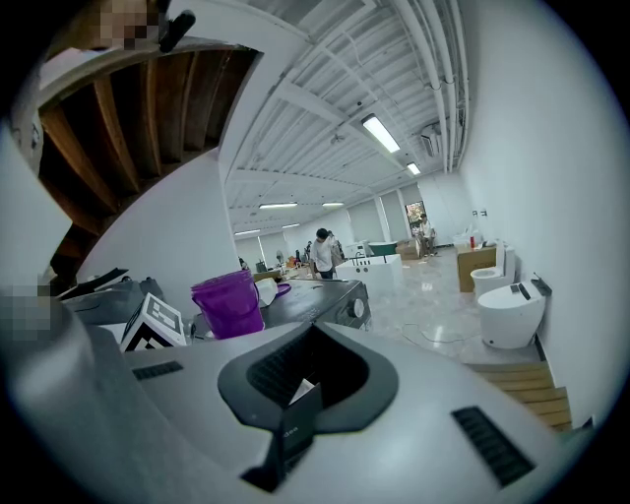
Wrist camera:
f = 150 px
the bucket located at 228,304 z distance from camera (cm) = 29
pixel 397,298 z distance from camera (cm) = 238
pixel 442,162 z distance from camera (cm) = 308
pixel 360,252 z distance from camera (cm) = 476
pixel 280,235 z distance from camera (cm) = 480
pixel 225,266 z distance from camera (cm) = 151
